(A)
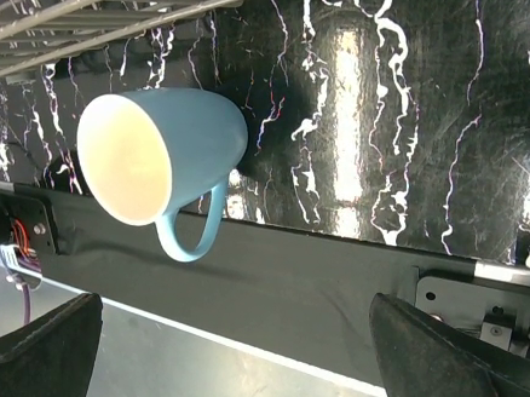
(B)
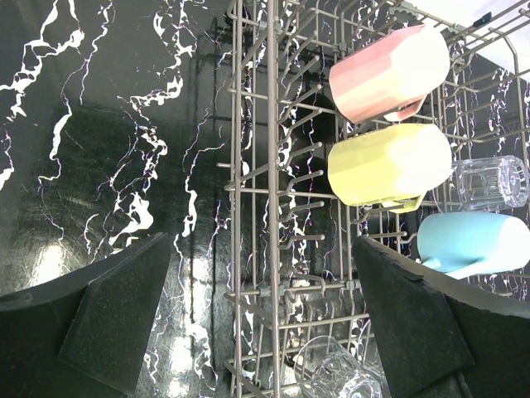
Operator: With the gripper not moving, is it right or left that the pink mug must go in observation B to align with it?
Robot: Left
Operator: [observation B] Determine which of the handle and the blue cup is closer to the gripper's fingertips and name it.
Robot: The handle
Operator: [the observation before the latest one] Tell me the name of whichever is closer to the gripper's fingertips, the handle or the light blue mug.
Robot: The handle
